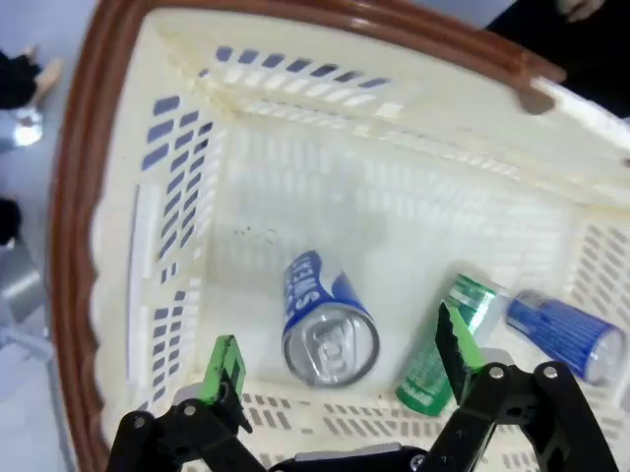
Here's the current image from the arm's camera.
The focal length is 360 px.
What's the z-distance of the green can at (x=427, y=380) from the camera?
around 28.0 cm

What's the z-distance of the Shopping basket at (x=177, y=196) from the camera?
around 19.4 cm

What's the z-distance of pixel (x=230, y=403) from the camera?
around 10.9 cm

What's the z-distance of pixel (x=434, y=22) from the camera?
around 8.8 cm

What's the z-distance of pixel (x=83, y=110) from the camera?
around 8.4 cm

What's the z-distance of pixel (x=44, y=355) from the camera?
around 31.0 cm

Which of pixel (x=492, y=306) and pixel (x=460, y=346) is the camera farther from?
pixel (x=492, y=306)

What depth does the camera see pixel (x=129, y=46) at?
around 9.1 cm

